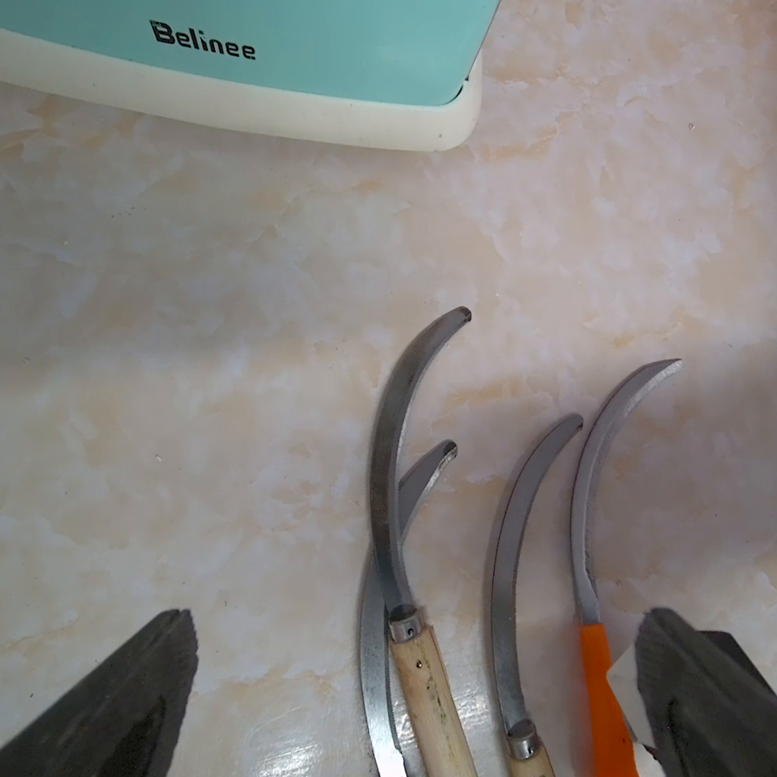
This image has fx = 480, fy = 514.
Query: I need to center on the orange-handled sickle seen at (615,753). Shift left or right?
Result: Right, I think.
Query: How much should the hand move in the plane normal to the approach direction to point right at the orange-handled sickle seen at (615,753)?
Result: Move 4.2 inches to the right and 7.4 inches down.
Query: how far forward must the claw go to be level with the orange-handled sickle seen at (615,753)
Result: Close to 2.9 inches.
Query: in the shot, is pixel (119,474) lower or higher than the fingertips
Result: Pixel (119,474) is higher in the shot.
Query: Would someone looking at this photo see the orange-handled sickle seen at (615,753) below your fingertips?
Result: Yes.
